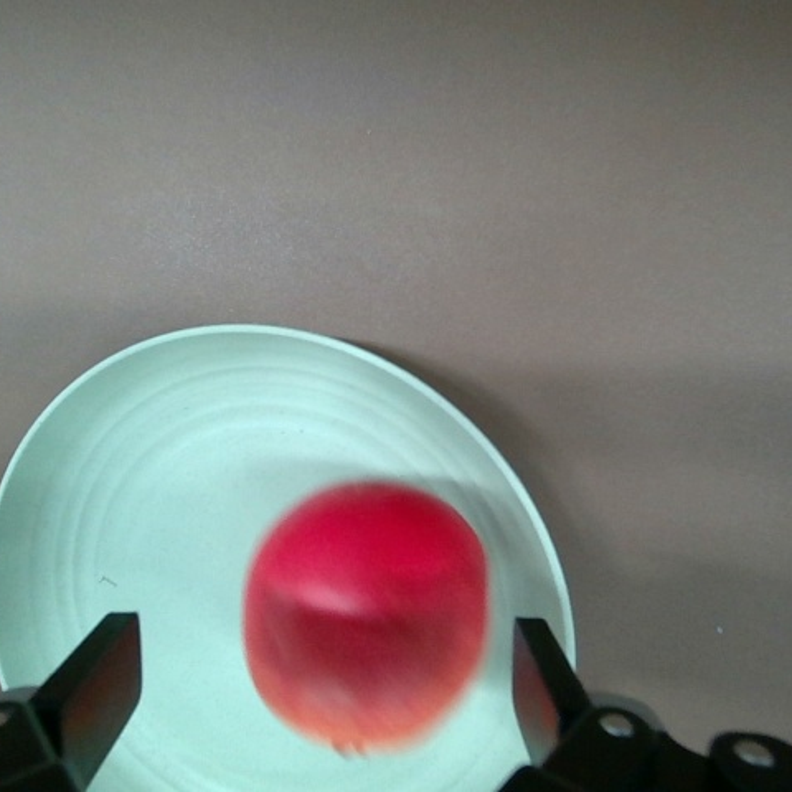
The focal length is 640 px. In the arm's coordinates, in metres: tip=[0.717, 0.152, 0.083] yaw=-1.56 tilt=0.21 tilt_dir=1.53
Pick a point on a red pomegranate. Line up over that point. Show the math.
Red pomegranate: pixel (367, 614)
Where the gripper would land: (354, 594)
Gap right in the picture ≈ 0.004 m
Gap up in the picture ≈ -0.006 m
Picture right, in the arm's axes = (cos(yaw), sin(yaw)) = (cos(-1.56), sin(-1.56)) = (0.011, -1.000)
Picture up, in the arm's axes = (-sin(yaw), cos(yaw)) = (1.000, 0.011)
Move = gap right * picture right + gap up * picture up = 0.004 * (0.011, -1.000) + (-0.006) * (1.000, 0.011) = (-0.006, -0.004) m
New position = tip + move = (0.717, 0.152) + (-0.006, -0.004) = (0.711, 0.148) m
Distance to move = sqrt((-0.006)^2 + (-0.004)^2) = 0.007 m
Lined up to begin with (within 0.02 m)? 0.007 < 0.02, so yes
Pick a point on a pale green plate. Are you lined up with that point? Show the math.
Pale green plate: pixel (174, 446)
Where the gripper would land: (354, 594)
Gap right in the picture ≈ -0.082 m
Gap up in the picture ≈ 0.033 m
Picture right, in the arm's axes = (cos(yaw), sin(yaw)) = (cos(-1.56), sin(-1.56)) = (0.011, -1.000)
Picture up, in the arm's axes = (-sin(yaw), cos(yaw)) = (1.000, 0.011)
Move = gap right * picture right + gap up * picture up = -0.082 * (0.011, -1.000) + 0.033 * (1.000, 0.011) = (0.032, 0.082) m
New position = tip + move = (0.717, 0.152) + (0.032, 0.082) = (0.749, 0.234) m
Distance to move = sqrt(0.032^2 + 0.082^2) = 0.088 m
Lined up (within 0.02 m)? 0.088 >= 0.02, so no
